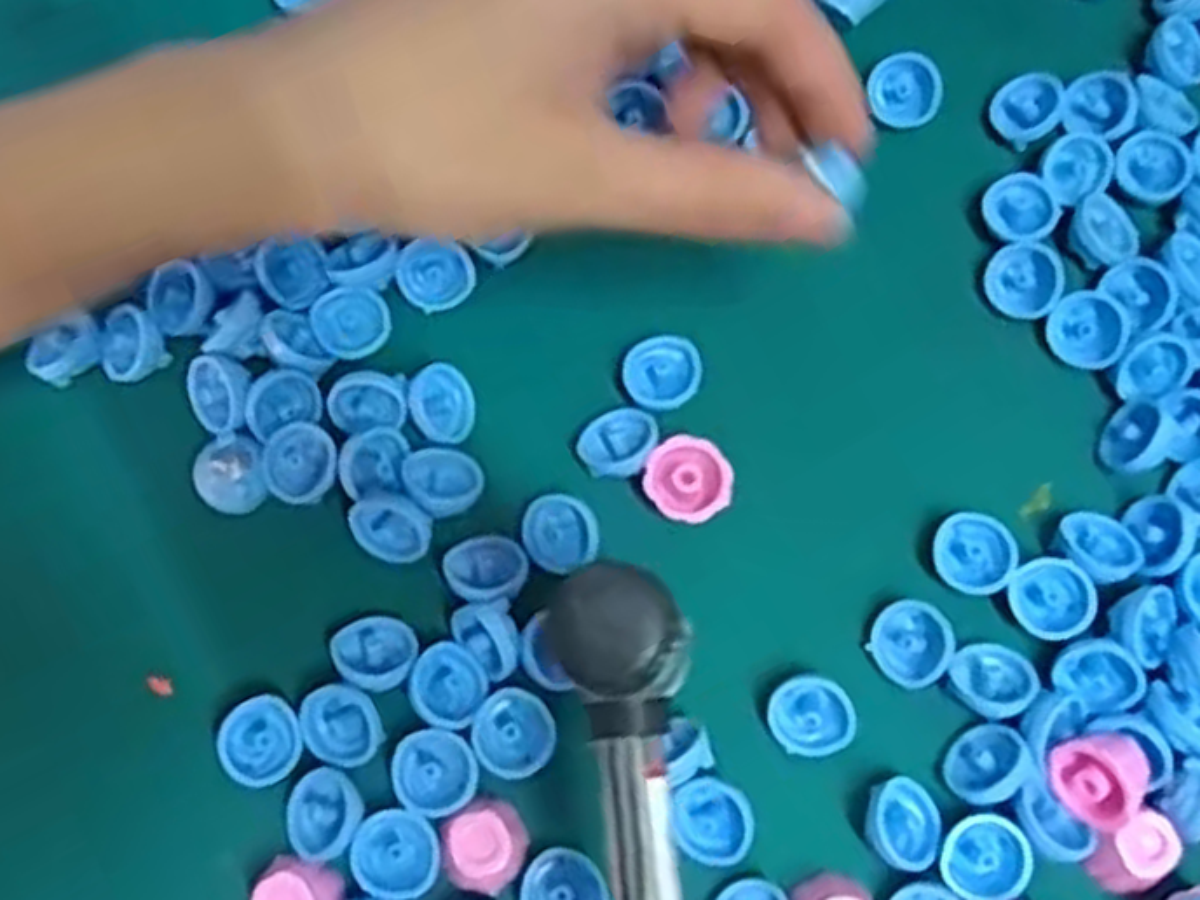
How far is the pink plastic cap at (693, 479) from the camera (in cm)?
30.1
